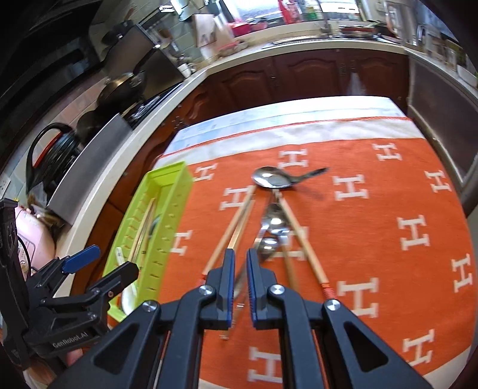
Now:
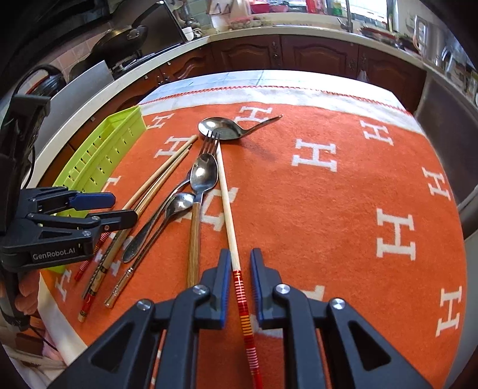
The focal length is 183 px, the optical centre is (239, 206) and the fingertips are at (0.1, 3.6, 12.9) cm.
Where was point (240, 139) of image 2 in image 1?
[293, 185]
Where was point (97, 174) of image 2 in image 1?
[163, 230]
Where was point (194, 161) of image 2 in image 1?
[266, 211]
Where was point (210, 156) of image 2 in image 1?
[277, 205]
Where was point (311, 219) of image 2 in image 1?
[360, 237]
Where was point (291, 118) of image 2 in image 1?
[324, 156]
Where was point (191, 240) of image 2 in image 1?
[288, 272]
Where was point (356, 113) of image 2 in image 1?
[368, 137]
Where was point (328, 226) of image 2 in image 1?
[371, 239]
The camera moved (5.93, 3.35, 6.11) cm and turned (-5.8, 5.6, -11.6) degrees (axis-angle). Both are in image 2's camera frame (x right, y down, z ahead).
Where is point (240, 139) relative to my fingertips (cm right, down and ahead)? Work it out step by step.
In image 1: (293, 185)
Lens distortion: small
With the camera's turn undone = (293, 185) rotated by (5.8, -5.6, 11.6) degrees = (280, 176)
Disparity in x = 280 − 240 = 40 px
Pixels from centre = 280 − 239 = 41 px
Depth = (focal length × move right − pixels from centre × move ahead) ÷ disparity = (183 × 5.93 − 41 × 6.11) ÷ 40 = (1085.19 − 250.51) ÷ 40 = 834.68 ÷ 40 = 20.9 cm
Right of the camera ≈ 0.1 cm
Down from the camera ≈ -8.0 cm
Offset = (right, down, depth) − fingertips = (0.1, -8.0, 20.9) − (0.1, 3.6, 12.9) = (0.0, -11.6, 8.0) cm
Would closing now pinch that exact spot? no
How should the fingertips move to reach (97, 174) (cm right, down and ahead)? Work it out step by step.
In image 1: (163, 230)
Lens distortion: too large to triangulate
Depth by eye ≈ 20.2 cm
Right of the camera ≈ -20.4 cm
Down from the camera ≈ -4.6 cm
Offset = (right, down, depth) − fingertips = (-20.4, -4.6, 20.2) − (0.1, 3.6, 12.9) = (-20.5, -8.2, 7.3) cm
Would closing now pinch that exact spot? no
